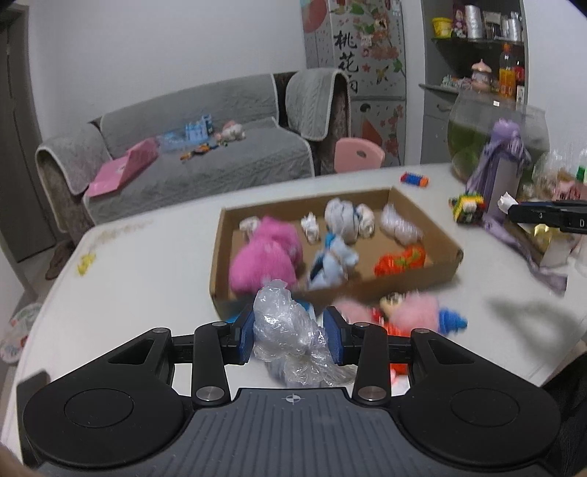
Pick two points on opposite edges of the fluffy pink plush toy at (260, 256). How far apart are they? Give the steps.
True size ~ 7.0 cm
Edge pixels: (239, 251), (296, 267)
Apparent size = sqrt((296 - 239)**2 + (267 - 251)**2) = 59 px
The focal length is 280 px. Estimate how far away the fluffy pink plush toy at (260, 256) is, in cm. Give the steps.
Distance = focal length * true size / apparent size = 280 * 7.0 / 59 = 33.2 cm
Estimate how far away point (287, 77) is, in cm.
151.4
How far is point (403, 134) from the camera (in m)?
1.55
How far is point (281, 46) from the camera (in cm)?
147.6
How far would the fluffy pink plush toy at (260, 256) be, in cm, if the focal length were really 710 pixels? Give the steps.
Distance = focal length * true size / apparent size = 710 * 7.0 / 59 = 84.2 cm
